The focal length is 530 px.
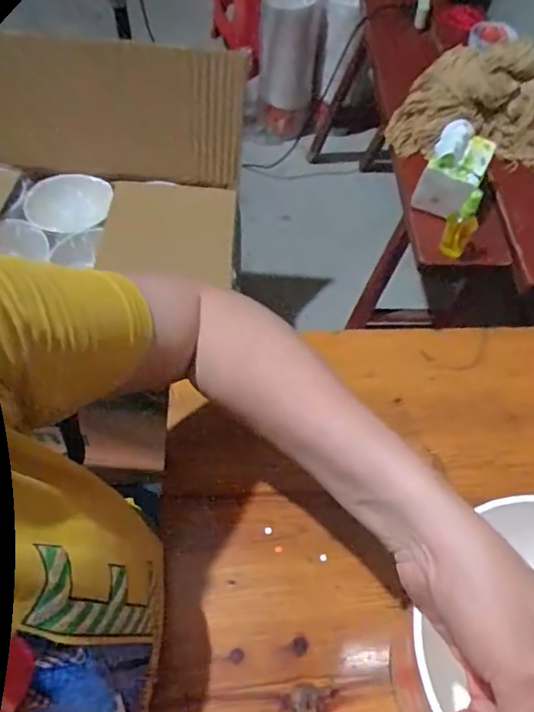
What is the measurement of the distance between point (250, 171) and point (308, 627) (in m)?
1.642

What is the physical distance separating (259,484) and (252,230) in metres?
1.415

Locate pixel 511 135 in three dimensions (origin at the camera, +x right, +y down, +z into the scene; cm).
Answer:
(49.1, -44.3, 106.2)

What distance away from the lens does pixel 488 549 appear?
0.807 ft

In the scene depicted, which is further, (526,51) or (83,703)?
(526,51)

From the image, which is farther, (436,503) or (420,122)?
(420,122)

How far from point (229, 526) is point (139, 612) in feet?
0.433

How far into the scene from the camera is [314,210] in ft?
6.055

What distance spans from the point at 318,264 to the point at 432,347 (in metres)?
1.298

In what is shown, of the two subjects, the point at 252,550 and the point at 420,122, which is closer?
the point at 252,550

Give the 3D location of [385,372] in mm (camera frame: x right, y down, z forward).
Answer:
(123, 17, 546)

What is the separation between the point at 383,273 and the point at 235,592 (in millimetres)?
815

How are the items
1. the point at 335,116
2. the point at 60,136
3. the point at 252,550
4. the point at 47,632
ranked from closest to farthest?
the point at 47,632
the point at 252,550
the point at 60,136
the point at 335,116

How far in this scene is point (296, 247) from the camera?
5.953 feet

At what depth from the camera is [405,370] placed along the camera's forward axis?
54.7cm

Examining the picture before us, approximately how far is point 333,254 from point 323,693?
156.2cm

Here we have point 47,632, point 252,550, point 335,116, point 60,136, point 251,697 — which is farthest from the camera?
point 335,116

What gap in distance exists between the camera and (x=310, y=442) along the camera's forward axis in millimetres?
305

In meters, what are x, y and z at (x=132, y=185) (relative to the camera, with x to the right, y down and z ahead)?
(-0.263, -0.334, 1.037)

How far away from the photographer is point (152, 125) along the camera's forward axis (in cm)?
96.7

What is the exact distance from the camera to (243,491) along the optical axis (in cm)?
45.0

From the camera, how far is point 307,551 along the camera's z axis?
0.430 metres

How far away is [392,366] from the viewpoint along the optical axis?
1.795 ft
